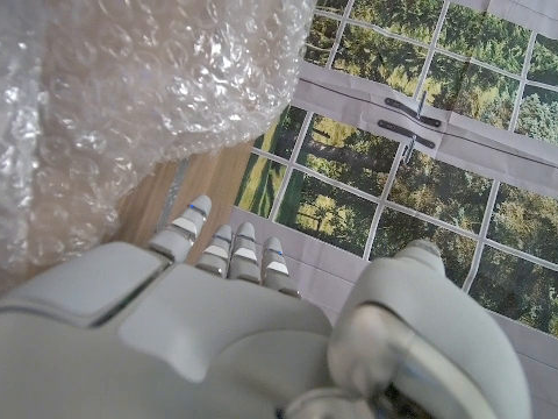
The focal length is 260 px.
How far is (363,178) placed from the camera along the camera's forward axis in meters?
0.52

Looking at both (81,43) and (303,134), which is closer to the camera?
(81,43)

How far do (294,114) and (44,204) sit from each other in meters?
0.50

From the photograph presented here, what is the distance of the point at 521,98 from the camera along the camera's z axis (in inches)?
20.31

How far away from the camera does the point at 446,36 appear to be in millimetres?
552

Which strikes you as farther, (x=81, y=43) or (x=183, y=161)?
(x=183, y=161)

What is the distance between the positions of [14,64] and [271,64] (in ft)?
0.32

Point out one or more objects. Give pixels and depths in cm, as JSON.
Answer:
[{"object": "wrap", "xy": [65, 116], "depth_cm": 10.4}]

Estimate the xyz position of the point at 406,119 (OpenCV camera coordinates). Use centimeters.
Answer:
(26.4, -17.1, 52.7)

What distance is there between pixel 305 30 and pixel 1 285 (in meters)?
0.16

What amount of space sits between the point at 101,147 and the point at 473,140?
627mm

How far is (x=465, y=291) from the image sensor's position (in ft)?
1.55

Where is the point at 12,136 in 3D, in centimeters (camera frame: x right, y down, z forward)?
(-8.9, -2.2, 9.1)

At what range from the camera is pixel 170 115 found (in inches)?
4.43

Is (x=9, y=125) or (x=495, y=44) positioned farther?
(x=495, y=44)

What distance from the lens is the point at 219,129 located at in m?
0.13

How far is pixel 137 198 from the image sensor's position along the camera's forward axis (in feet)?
0.66

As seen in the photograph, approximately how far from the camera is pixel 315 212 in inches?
20.19
